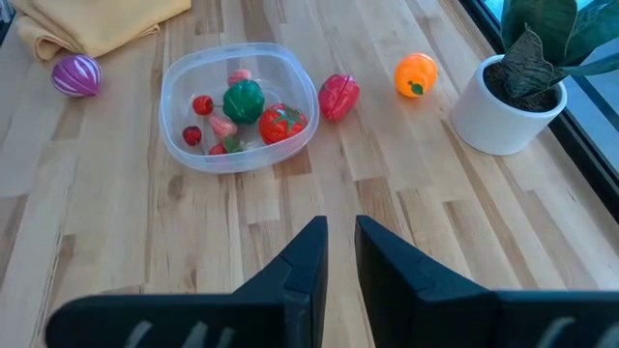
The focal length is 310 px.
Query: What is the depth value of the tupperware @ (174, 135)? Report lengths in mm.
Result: 358 mm
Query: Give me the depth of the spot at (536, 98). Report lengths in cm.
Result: 33.9 cm
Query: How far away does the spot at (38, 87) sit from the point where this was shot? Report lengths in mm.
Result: 421 mm
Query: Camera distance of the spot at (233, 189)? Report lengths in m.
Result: 0.357 m
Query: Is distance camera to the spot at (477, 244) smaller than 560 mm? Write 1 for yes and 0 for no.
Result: 1
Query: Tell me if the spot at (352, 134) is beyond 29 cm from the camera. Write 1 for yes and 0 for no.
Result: 1
